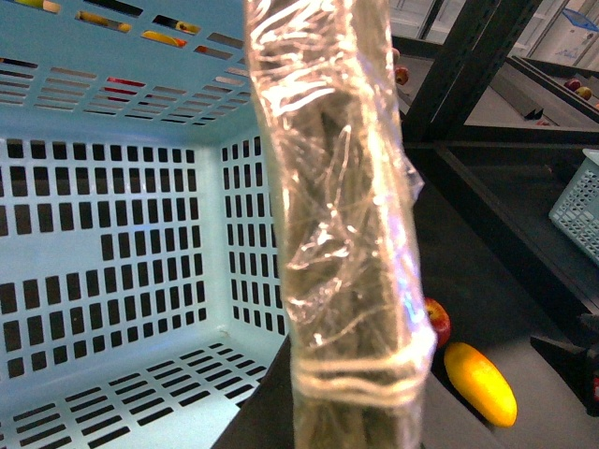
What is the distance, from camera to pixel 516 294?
0.763 m

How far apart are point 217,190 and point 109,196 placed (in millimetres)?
95

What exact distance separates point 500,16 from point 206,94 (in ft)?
2.712

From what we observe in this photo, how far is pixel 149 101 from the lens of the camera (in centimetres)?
25.5

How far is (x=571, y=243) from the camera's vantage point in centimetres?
92.1

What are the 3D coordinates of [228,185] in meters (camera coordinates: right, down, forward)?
(-0.066, -0.041, 0.349)

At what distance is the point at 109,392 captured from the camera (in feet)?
0.934

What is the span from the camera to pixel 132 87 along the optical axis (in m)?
0.229

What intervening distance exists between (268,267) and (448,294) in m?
0.503

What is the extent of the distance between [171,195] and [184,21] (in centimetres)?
18.6

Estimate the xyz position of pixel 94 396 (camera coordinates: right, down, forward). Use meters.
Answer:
(-0.156, 0.126, 0.280)

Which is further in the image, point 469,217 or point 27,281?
point 469,217

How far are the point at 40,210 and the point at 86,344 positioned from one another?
11.1cm

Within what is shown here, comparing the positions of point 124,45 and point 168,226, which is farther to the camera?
point 168,226

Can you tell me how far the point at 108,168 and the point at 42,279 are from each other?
0.319 ft

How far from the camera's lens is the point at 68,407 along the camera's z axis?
26.7 cm

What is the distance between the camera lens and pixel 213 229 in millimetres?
360

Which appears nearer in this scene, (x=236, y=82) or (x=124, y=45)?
(x=124, y=45)

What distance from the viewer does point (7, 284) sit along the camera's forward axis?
0.868 ft

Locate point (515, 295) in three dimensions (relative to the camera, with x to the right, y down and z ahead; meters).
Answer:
(0.442, 0.134, 0.760)

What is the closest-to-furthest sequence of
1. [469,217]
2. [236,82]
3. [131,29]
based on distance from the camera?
[131,29] → [236,82] → [469,217]

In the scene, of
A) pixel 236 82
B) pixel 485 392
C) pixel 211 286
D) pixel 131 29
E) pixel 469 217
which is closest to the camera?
pixel 131 29

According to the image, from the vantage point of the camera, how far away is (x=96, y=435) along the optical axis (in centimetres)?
24.0
